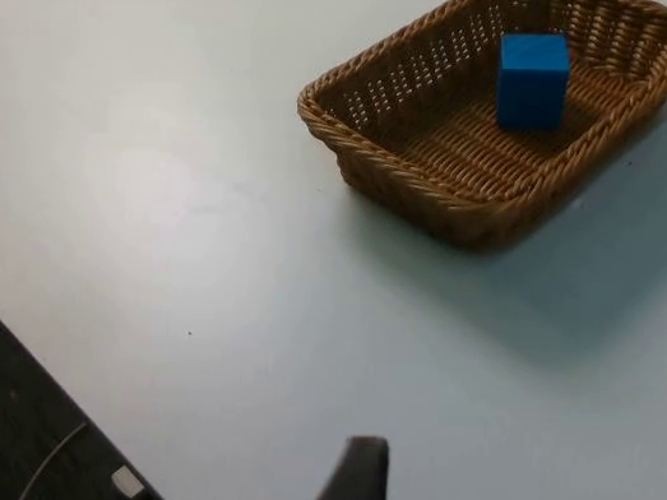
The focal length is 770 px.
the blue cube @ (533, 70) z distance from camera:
589 millimetres
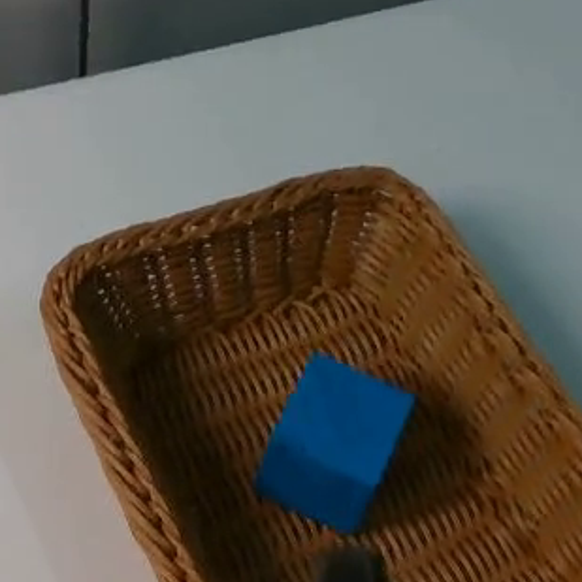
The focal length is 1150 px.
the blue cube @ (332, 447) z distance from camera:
486 millimetres
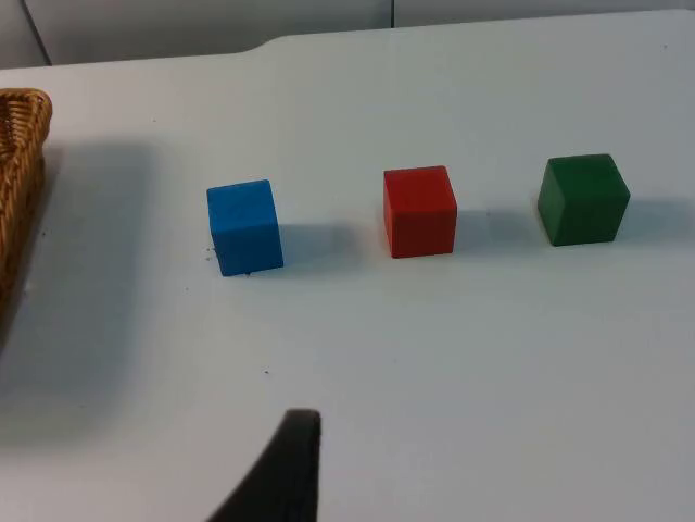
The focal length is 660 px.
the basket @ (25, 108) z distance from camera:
593 millimetres
